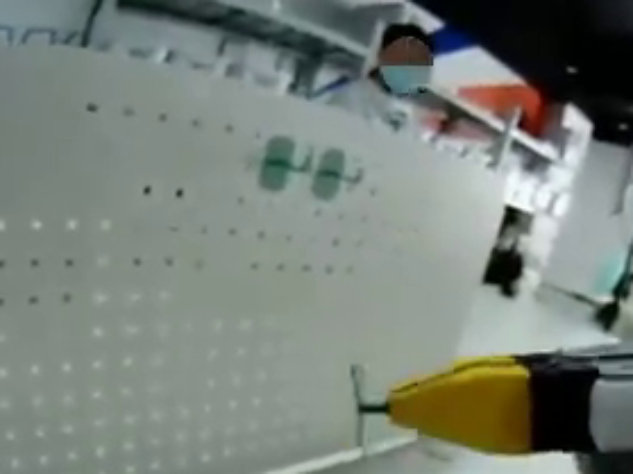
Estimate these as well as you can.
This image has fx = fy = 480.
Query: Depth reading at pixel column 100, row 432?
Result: 345 mm
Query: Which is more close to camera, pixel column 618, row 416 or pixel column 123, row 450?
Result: Pixel column 618, row 416
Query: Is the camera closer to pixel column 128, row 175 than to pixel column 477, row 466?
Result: Yes
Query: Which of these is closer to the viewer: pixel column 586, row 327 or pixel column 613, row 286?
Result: Pixel column 586, row 327
